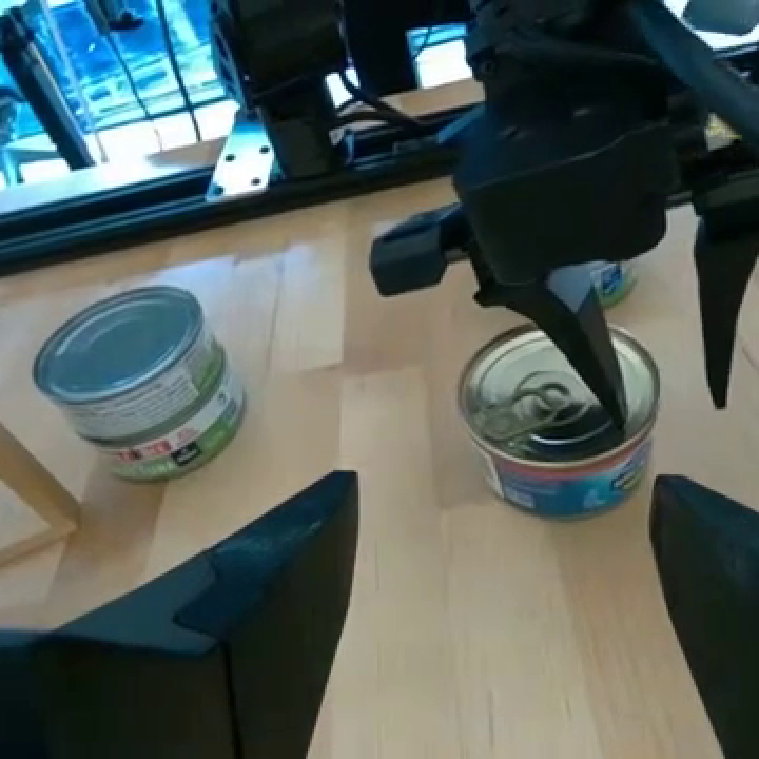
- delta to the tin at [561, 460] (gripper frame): right: 1.4 inches; down: 2.5 inches; forward: 5.7 inches
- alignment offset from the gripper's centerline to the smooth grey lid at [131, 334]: left: 6.6 inches; down: 1.4 inches
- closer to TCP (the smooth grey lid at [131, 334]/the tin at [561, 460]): the tin
